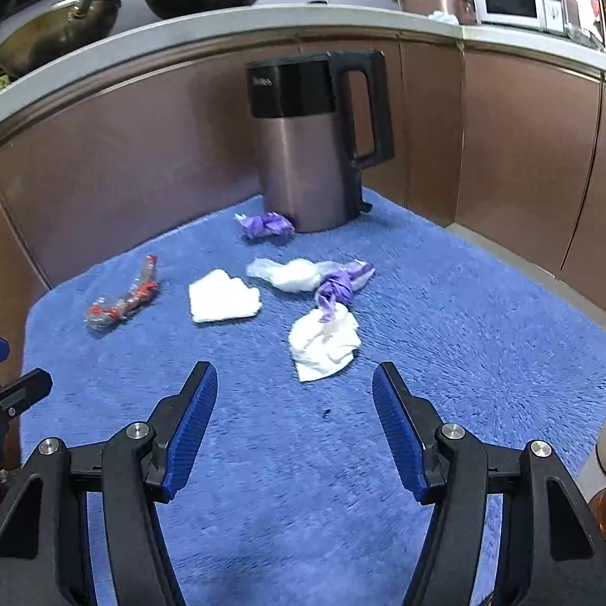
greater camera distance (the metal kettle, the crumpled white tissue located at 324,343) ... The metal kettle.
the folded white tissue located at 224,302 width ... 0.08 m.
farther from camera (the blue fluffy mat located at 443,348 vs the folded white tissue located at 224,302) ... The folded white tissue.
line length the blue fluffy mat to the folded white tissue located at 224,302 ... 0.22 m.
